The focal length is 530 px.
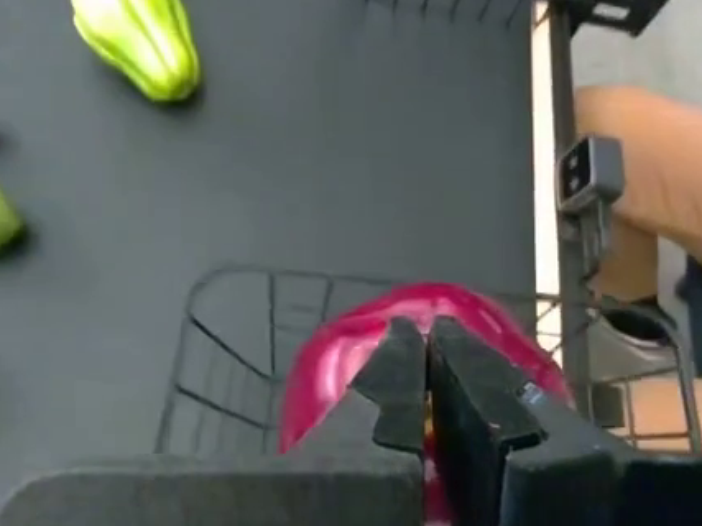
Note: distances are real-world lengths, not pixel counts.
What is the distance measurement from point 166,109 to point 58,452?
0.242 meters

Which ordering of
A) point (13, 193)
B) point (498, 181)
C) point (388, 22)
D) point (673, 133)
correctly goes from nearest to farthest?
point (13, 193)
point (498, 181)
point (388, 22)
point (673, 133)

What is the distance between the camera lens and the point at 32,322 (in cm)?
32.6

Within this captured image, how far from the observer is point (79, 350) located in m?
0.324

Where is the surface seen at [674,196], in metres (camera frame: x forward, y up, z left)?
(0.616, 0.079, -0.386)

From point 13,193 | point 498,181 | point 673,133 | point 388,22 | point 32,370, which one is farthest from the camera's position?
point 673,133

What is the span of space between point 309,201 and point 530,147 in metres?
0.192

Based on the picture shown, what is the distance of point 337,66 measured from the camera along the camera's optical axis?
438 mm

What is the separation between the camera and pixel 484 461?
2.47 inches

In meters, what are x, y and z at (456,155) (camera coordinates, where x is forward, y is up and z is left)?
(0.421, 0.086, -0.084)

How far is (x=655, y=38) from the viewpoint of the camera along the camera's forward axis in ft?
5.059

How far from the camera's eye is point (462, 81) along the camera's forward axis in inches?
17.86

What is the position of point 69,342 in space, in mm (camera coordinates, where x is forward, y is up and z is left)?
(325, -48, 169)

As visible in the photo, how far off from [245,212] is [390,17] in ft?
0.769

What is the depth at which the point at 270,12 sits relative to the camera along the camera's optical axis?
0.451 metres

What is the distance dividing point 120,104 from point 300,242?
0.559 ft

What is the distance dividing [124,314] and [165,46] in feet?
0.604

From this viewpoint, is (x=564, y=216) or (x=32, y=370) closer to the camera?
(x=32, y=370)

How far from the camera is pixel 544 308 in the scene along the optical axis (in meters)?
0.379

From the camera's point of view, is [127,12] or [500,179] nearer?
[127,12]

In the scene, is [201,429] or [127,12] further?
[127,12]

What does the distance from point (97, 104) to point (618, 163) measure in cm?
37.9

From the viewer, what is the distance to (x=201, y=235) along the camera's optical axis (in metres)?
0.364
